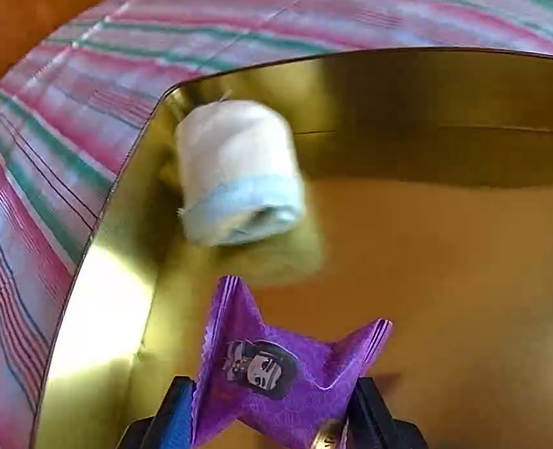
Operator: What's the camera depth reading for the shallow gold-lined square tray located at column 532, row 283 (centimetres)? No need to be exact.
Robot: 14
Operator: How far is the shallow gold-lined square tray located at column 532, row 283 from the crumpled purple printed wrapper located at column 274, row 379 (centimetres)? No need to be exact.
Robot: 12
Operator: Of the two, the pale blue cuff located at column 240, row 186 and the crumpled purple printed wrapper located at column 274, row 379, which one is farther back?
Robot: pale blue cuff
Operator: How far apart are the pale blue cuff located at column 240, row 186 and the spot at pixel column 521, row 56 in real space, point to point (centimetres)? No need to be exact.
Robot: 15
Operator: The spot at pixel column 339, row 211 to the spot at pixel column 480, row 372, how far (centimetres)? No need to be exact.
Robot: 10
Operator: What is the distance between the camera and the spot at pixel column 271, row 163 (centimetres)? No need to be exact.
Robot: 18
